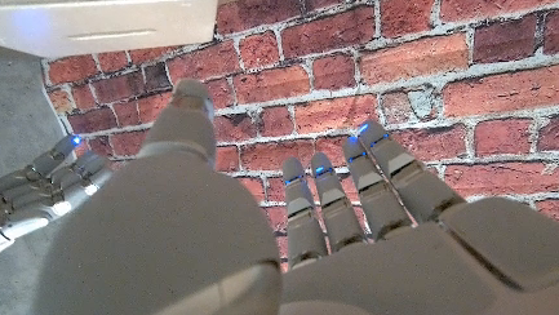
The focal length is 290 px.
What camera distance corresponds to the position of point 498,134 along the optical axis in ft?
1.446

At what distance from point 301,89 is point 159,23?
378 mm

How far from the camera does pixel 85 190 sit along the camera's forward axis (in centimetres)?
34.6

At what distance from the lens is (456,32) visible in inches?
17.06

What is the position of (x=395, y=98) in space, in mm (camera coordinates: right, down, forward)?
(208, -96, 493)

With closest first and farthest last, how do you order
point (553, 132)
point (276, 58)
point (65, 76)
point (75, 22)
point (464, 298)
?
point (464, 298)
point (75, 22)
point (553, 132)
point (276, 58)
point (65, 76)

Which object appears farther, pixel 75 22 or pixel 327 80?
pixel 327 80

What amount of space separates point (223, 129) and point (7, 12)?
1.728 ft

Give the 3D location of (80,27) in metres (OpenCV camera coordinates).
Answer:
(-0.128, -0.077, 0.211)

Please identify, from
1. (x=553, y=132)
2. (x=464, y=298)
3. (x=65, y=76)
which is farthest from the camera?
(x=65, y=76)

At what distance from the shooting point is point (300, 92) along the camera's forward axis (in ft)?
1.899

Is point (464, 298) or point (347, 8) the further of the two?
point (347, 8)

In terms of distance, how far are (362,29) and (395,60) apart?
7.6 cm

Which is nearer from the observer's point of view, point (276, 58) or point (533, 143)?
point (533, 143)

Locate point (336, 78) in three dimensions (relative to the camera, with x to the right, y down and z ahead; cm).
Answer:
(11.0, -13.7, 53.7)

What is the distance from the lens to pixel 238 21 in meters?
0.597

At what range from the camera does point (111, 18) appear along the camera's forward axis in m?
0.199

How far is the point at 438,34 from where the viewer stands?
444mm

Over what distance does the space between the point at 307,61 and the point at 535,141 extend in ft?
1.347

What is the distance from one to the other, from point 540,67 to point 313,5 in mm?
379

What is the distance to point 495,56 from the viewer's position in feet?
1.376

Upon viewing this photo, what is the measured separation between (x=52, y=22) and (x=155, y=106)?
1.948 feet

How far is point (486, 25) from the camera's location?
1.363ft
